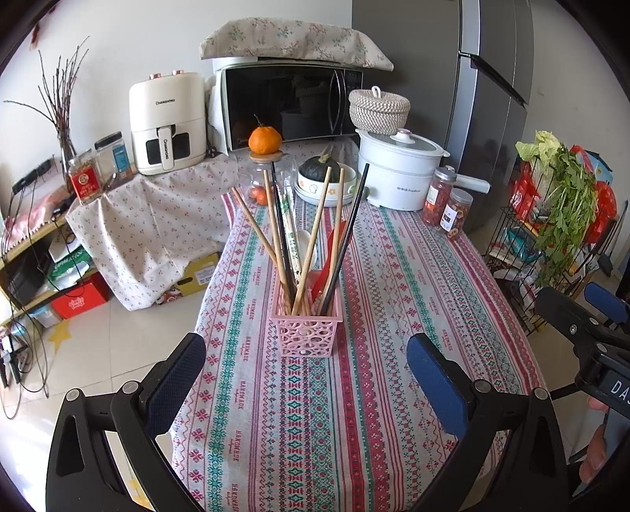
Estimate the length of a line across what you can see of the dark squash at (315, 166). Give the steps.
Actual size ≈ 10.2 cm
Opposite edges: (300, 166), (340, 168)
Apparent size = √((340 - 300)² + (168 - 166)²) = 40 px
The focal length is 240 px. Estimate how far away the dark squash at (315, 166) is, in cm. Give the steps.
Depth = focal length × actual size / apparent size = 240 × 10.2 / 40 = 61.2 cm
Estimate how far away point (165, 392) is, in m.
0.07
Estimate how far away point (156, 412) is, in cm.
5.8
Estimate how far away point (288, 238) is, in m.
0.28
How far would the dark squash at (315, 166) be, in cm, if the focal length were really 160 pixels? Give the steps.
Depth = focal length × actual size / apparent size = 160 × 10.2 / 40 = 40.8 cm
